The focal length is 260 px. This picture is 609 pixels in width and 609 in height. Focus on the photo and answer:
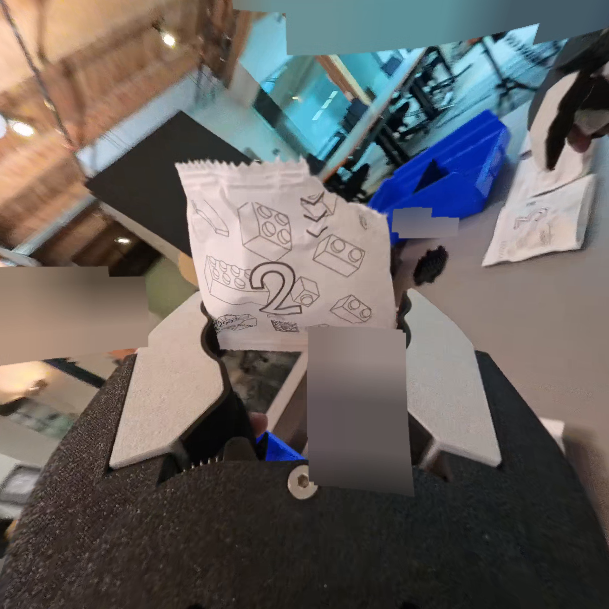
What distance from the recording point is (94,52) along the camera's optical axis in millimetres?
2931

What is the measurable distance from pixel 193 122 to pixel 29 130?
347.3 cm

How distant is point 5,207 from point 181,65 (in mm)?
3266

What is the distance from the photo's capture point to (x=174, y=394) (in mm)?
72

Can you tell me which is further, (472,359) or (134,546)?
(472,359)

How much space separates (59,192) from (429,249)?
5586mm

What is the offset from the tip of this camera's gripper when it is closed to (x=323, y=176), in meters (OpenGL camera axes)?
(0.198, 1.306, -2.487)

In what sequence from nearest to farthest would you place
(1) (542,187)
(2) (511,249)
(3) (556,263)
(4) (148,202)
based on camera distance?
(3) (556,263)
(2) (511,249)
(1) (542,187)
(4) (148,202)

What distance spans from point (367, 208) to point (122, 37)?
4.917 meters

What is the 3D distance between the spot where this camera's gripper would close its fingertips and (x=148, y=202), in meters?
0.533

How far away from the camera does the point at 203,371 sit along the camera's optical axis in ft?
0.260

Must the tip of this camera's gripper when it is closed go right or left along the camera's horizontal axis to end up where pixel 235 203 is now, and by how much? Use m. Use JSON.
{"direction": "left", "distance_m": 0.023}

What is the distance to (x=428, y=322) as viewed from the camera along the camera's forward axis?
0.098 meters

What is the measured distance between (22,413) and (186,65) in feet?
20.628

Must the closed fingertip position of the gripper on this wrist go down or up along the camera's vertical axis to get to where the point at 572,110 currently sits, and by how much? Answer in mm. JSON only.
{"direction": "up", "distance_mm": 142}

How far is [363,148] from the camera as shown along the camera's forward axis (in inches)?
97.26

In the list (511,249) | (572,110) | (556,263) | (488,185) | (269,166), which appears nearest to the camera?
(269,166)

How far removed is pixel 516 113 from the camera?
63.2 cm

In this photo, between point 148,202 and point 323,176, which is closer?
point 148,202

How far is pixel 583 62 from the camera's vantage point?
20.4 centimetres

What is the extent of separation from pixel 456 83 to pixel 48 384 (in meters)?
8.753

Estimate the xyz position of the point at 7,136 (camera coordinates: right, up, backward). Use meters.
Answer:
(-3.215, 1.816, -2.763)

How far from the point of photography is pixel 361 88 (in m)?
4.073

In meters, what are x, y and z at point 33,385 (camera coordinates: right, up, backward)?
(-5.033, -1.497, -4.739)

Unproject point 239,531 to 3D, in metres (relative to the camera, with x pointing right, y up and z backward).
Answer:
(-0.011, -0.039, -0.044)

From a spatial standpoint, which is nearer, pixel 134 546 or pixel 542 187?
pixel 134 546

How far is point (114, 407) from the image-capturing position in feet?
0.226
